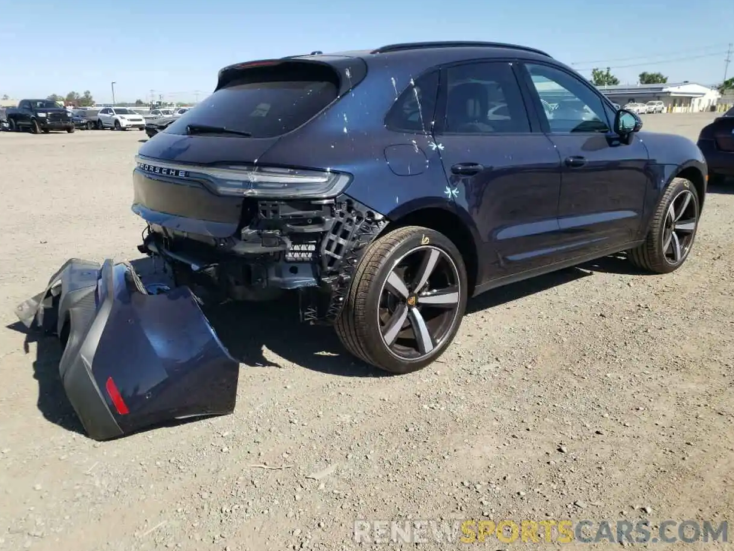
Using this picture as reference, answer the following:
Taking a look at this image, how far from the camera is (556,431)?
9.69 ft

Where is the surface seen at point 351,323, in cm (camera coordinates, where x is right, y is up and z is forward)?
(-8, -25, 322)

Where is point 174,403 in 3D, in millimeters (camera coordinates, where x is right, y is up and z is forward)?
(-899, -596, 2813)

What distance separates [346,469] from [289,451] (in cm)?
30

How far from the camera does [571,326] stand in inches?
168

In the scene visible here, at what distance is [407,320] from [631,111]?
2622 millimetres

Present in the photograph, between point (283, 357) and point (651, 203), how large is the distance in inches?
132

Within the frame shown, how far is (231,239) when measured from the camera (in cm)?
297

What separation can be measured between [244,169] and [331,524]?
5.49ft

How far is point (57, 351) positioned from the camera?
3763 millimetres

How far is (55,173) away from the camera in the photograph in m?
11.8

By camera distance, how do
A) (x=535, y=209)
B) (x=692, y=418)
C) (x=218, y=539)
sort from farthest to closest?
(x=535, y=209), (x=692, y=418), (x=218, y=539)

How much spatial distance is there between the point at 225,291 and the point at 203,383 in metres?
0.53

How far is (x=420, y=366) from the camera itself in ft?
11.7

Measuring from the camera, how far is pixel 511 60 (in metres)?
4.07

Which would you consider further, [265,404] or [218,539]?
[265,404]

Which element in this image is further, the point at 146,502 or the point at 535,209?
the point at 535,209

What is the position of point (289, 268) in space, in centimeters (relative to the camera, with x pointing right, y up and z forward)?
(-38, 4, 298)

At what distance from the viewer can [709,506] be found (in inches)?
94.7

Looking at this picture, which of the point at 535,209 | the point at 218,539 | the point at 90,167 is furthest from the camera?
the point at 90,167

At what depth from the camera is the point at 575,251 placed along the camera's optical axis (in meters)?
4.47

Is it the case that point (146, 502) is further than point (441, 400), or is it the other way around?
point (441, 400)

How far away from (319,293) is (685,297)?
326 cm
